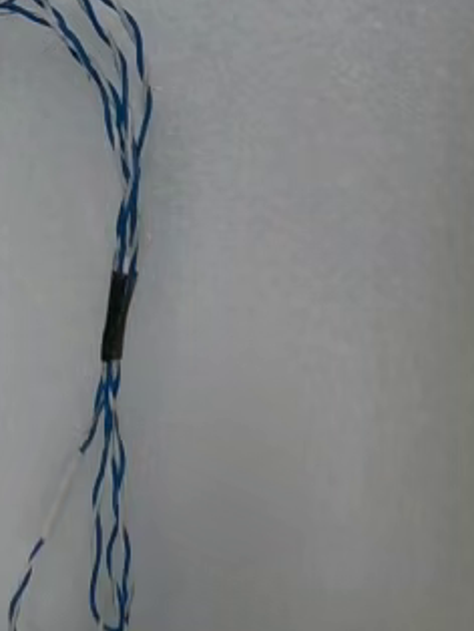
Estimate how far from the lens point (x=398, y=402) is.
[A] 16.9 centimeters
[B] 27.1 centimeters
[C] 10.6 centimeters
A
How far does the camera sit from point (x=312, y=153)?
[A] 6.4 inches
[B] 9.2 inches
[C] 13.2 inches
A
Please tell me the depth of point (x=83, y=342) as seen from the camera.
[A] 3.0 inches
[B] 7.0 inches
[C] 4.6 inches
B
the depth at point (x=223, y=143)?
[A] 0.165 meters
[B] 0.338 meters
A
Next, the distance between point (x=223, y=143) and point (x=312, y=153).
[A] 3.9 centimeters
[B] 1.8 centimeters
B
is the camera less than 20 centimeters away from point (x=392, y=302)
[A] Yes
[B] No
A
